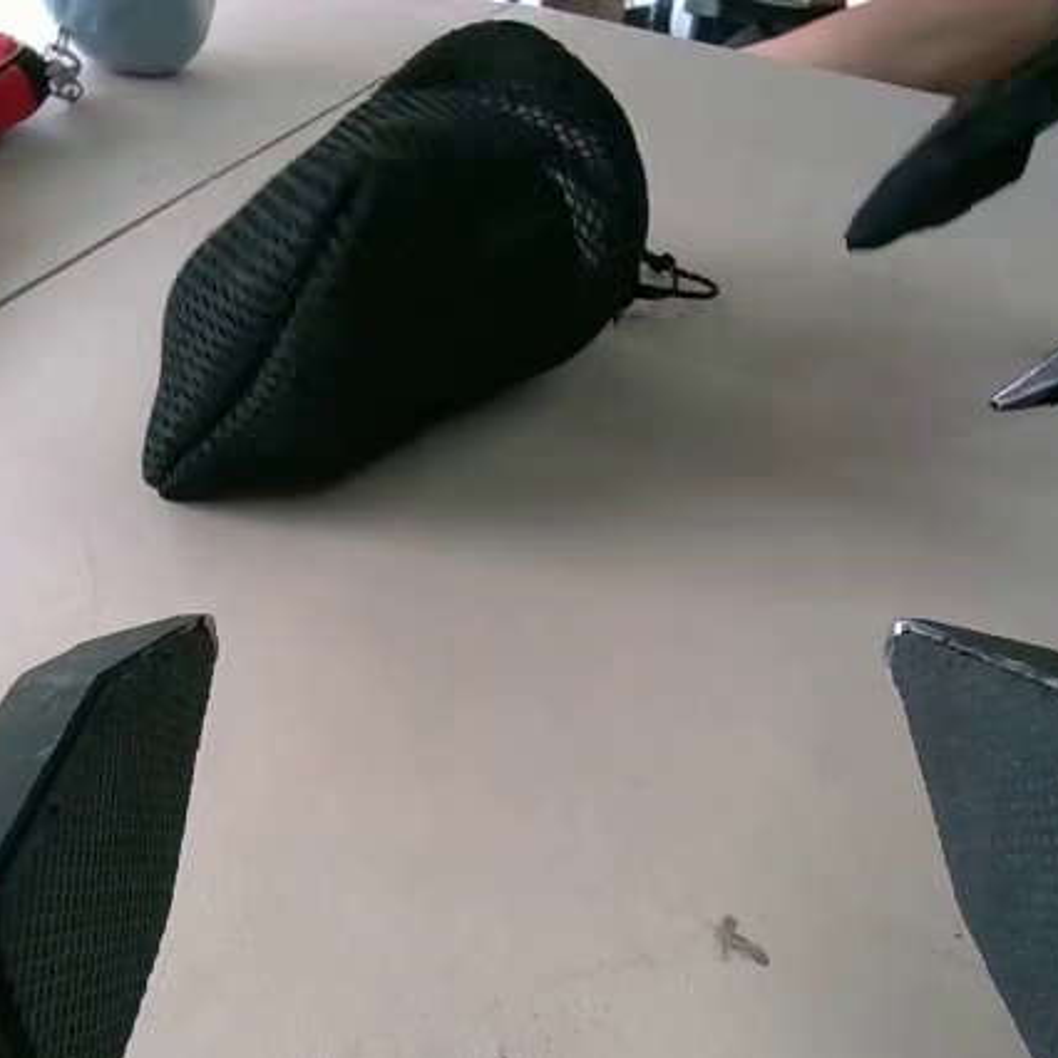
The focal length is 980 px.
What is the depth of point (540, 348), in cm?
23.1
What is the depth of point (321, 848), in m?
0.144
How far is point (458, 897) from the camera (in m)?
0.141
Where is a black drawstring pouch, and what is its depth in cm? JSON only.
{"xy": [336, 286], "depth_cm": 18.6}
